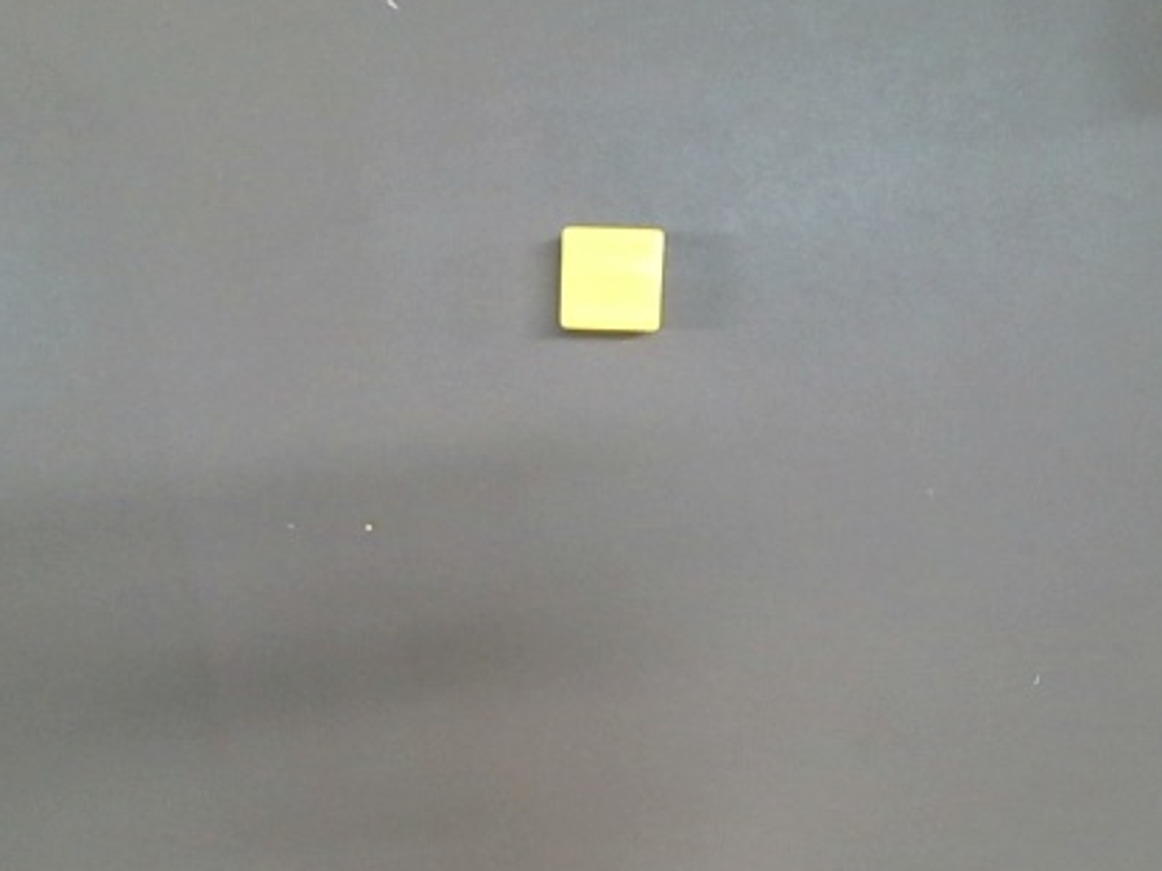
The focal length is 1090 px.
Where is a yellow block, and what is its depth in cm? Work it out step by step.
Position in the image: (610, 266)
Opposite edges: (611, 227), (611, 330)
Size in the image = 330 - 227 = 103 px
Actual size ≈ 5.0 cm
Depth = focal length × actual size / size in the image = 1090 × 5.0 / 103 = 52.9 cm
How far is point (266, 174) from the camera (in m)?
0.572
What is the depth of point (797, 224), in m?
0.567
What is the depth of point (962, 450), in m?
0.589
